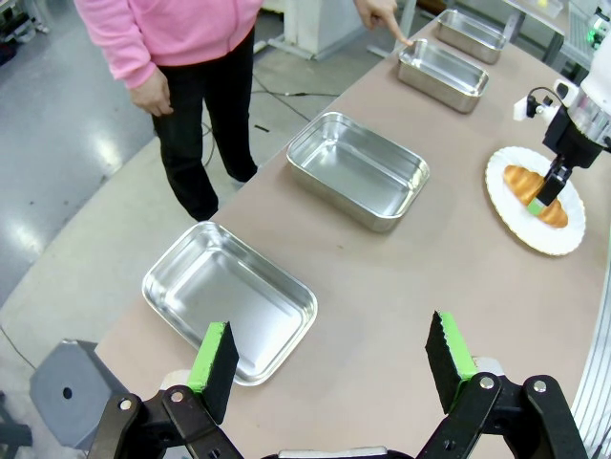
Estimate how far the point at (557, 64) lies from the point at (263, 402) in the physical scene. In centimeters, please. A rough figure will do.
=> Looks like 168 cm.
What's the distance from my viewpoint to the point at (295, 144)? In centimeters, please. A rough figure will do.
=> It's 48 cm away.
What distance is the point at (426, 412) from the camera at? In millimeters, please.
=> Maybe 364 mm.
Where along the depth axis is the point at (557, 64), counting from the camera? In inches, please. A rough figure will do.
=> It's roughly 44 in from the lens.
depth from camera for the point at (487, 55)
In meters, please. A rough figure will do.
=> Close to 0.69 m.
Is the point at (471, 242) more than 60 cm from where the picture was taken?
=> no
